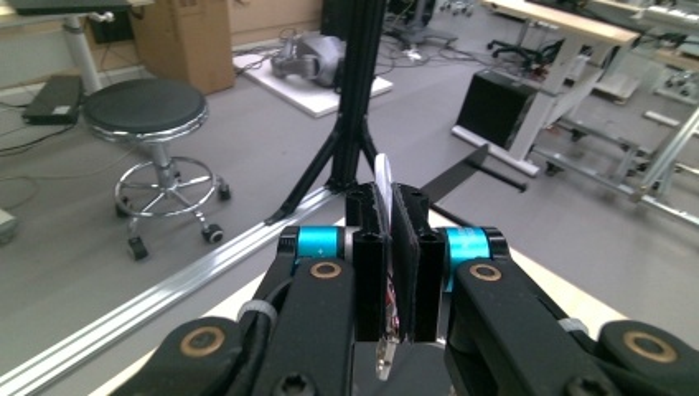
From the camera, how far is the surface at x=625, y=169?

1795 millimetres from the camera.

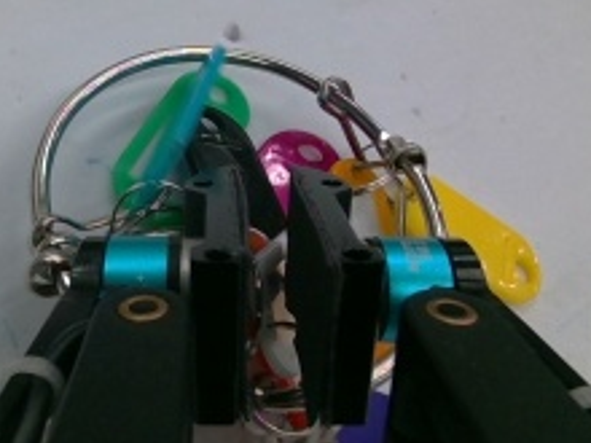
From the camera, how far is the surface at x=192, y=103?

120 millimetres from the camera.

